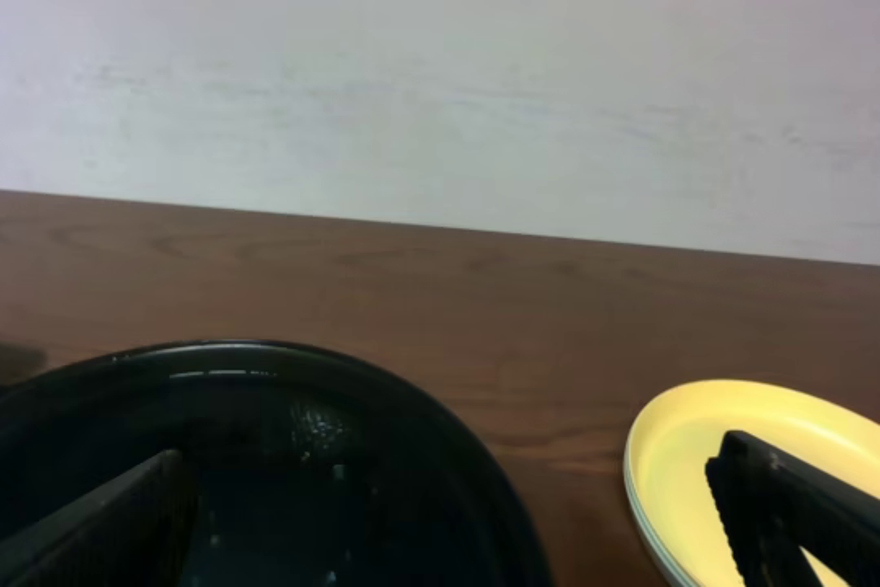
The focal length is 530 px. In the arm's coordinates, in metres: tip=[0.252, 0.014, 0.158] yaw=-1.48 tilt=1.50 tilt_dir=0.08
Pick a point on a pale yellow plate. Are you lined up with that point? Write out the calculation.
Pale yellow plate: at (799, 423)
Where the gripper would land, going straight down: below the image
Error right in the image ≈ 0.242 m
Error up in the image ≈ 0.193 m
Image right, in the arm's axes = (cos(yaw), sin(yaw)) = (cos(-1.48), sin(-1.48)) = (0.091, -0.996)
Image up, in the arm's axes = (-sin(yaw), cos(yaw)) = (0.996, 0.091)
Move = error right · image right + error up · image up = 0.242 · (0.091, -0.996) + 0.193 · (0.996, 0.091) = (0.214, -0.223) m
Goal = tip + move = (0.252, 0.014) + (0.214, -0.223) = (0.466, -0.209) m
Distance to move = √(0.214² + (-0.223)²) = 0.309 m
Lined up (within 0.02 m)? 0.309 ≥ 0.02, so no
